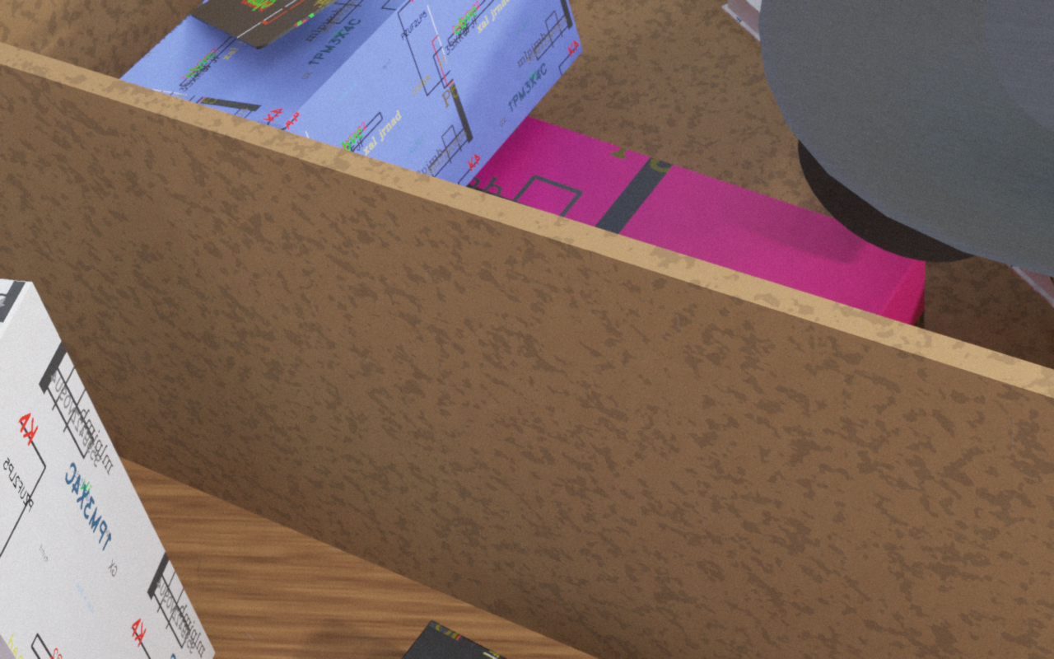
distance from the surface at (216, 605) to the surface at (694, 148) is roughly 22.4 cm
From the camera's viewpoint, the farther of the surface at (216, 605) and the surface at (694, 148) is the surface at (694, 148).
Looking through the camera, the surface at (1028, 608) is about 39.8 cm away.
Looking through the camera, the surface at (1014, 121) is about 45.4 cm away.
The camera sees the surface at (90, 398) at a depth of 57.4 cm.
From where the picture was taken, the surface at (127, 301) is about 51.4 cm away.
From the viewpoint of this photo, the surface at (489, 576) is 52.0 cm away.
